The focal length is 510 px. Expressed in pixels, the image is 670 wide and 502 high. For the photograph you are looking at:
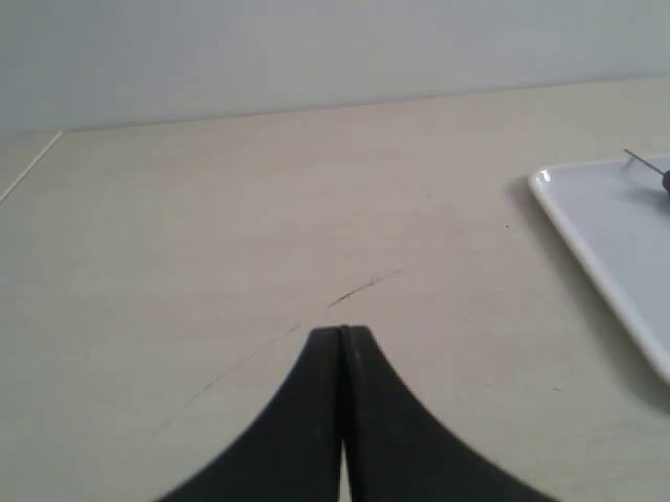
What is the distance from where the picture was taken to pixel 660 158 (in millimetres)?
483

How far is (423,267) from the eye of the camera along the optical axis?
15.78 inches

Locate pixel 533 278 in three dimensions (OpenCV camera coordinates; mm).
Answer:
(147, 37, 380)

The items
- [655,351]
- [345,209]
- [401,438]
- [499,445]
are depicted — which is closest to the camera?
[401,438]

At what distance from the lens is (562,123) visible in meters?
0.578

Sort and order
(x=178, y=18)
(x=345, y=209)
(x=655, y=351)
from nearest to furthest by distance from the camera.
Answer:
(x=655, y=351), (x=345, y=209), (x=178, y=18)

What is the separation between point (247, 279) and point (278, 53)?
0.353m

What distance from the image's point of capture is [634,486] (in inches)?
10.00

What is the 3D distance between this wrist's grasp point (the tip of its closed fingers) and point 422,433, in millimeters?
48

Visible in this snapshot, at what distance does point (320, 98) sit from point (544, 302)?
0.428 metres

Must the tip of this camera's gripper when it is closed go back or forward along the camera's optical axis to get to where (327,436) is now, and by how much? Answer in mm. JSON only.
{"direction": "back", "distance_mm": 46}

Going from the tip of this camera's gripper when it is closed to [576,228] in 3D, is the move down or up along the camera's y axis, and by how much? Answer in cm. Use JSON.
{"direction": "up", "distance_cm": 3.1}

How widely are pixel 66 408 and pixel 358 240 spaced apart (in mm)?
242

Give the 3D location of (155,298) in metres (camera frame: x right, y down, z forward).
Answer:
(-0.138, 0.055, 0.402)

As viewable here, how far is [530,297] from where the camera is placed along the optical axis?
1.195 feet

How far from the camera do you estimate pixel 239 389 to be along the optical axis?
1.062ft

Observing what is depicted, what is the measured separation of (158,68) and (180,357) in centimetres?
43.7

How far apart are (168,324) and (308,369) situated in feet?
1.012

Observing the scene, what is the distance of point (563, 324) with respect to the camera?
34.1 centimetres

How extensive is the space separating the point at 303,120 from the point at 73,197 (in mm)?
281

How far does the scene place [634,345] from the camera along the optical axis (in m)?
0.323

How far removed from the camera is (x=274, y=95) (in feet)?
2.233

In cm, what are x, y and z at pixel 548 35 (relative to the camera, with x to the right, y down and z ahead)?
(26.4, -23.7, 64.0)

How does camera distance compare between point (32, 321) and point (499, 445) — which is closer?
point (499, 445)

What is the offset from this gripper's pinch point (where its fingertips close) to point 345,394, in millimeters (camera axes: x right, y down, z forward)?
(1, -1, -25)

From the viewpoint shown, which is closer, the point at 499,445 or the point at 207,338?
the point at 499,445
